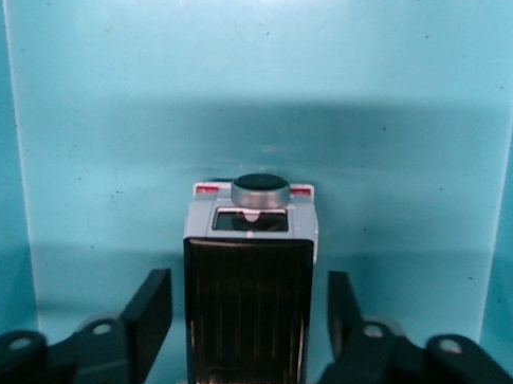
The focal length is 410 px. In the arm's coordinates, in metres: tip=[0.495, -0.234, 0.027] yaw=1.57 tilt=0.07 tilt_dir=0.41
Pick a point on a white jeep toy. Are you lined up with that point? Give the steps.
White jeep toy: at (251, 300)
Going straight down, the gripper lands at: (251, 292)
Gap right in the image ~ 0.000 m
Gap up in the image ~ 0.010 m
Image right, in the arm's axes = (cos(yaw), sin(yaw)) = (cos(1.57), sin(1.57)) = (0.001, 1.000)
Image up, in the arm's axes = (-sin(yaw), cos(yaw)) = (-1.000, 0.001)
Move = gap right * image right + gap up * image up = 0.000 * (0.001, 1.000) + 0.010 * (-1.000, 0.001) = (-0.010, 0.000) m
Goal = tip + move = (0.495, -0.234) + (-0.010, 0.000) = (0.485, -0.234) m
Distance to move = sqrt((-0.010)**2 + 0.000**2) = 0.010 m
Lined up (within 0.02 m)? 0.010 < 0.02, so yes
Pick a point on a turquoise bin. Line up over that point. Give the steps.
Turquoise bin: at (267, 47)
Going straight down, the gripper lands at: (251, 292)
Gap right in the image ~ 0.007 m
Gap up in the image ~ 0.097 m
Image right, in the arm's axes = (cos(yaw), sin(yaw)) = (cos(1.57), sin(1.57)) = (0.001, 1.000)
Image up, in the arm's axes = (-sin(yaw), cos(yaw)) = (-1.000, 0.001)
Move = gap right * image right + gap up * image up = 0.007 * (0.001, 1.000) + 0.097 * (-1.000, 0.001) = (-0.097, 0.007) m
Goal = tip + move = (0.495, -0.234) + (-0.097, 0.007) = (0.398, -0.227) m
Distance to move = sqrt((-0.097)**2 + 0.007**2) = 0.097 m
Lined up already (within 0.02 m)? 0.097 >= 0.02, so no
